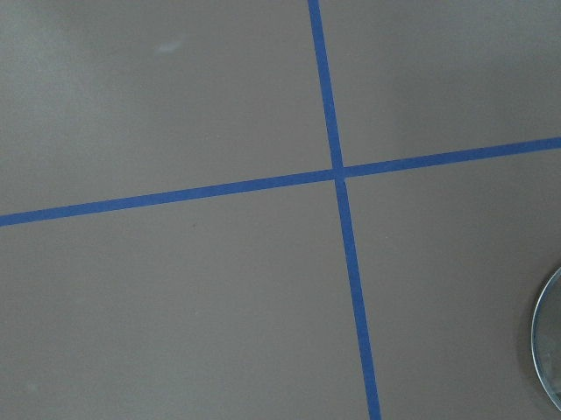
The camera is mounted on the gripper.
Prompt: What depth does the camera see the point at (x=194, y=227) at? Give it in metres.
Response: roughly 0.378 m

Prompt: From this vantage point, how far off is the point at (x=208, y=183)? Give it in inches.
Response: roughly 14.9 in

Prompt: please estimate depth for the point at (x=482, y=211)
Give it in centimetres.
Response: roughly 36.9 cm

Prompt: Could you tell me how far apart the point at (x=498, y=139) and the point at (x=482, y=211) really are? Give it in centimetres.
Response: roughly 6.8 cm

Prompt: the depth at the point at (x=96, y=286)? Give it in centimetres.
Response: roughly 37.8 cm

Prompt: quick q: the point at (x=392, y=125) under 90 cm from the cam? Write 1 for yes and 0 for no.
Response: 1

